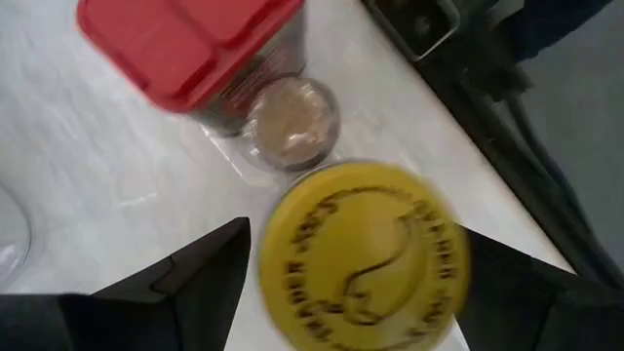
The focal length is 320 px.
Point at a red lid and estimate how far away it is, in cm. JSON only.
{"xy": [180, 43], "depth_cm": 9.6}
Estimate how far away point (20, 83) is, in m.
0.174
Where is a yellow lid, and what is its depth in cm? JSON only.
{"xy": [365, 253], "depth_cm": 6.7}
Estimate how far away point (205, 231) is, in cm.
17.8
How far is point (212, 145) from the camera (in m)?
0.178
